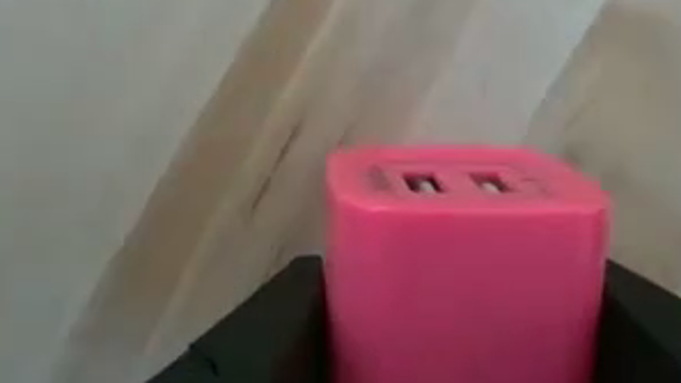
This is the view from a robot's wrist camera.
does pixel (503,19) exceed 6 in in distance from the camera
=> No.
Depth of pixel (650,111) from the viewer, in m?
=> About 0.124 m.
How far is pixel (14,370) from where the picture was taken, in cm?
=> 12.3 cm.
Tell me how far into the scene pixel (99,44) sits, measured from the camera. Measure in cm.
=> Roughly 11.2 cm from the viewpoint.
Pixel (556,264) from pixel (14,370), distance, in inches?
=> My estimate is 3.5 in.
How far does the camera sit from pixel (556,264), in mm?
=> About 81 mm from the camera.
